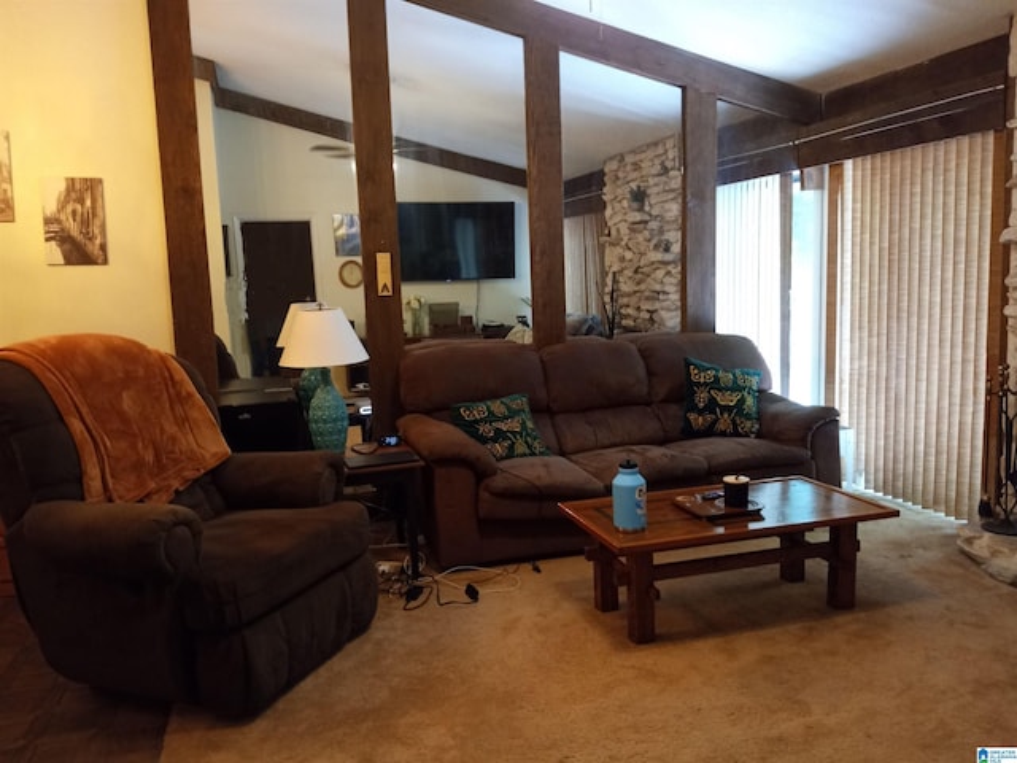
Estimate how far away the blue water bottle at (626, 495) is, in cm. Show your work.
Edge pixels: (628, 459), (628, 532)
Physical size ≈ 25.2 cm
Apparent size = 532 - 459 = 73 px
Focal length ≈ 780 px
Depth = focal length · physical size / apparent size = 780 · 25.2 / 73 = 269.3 cm
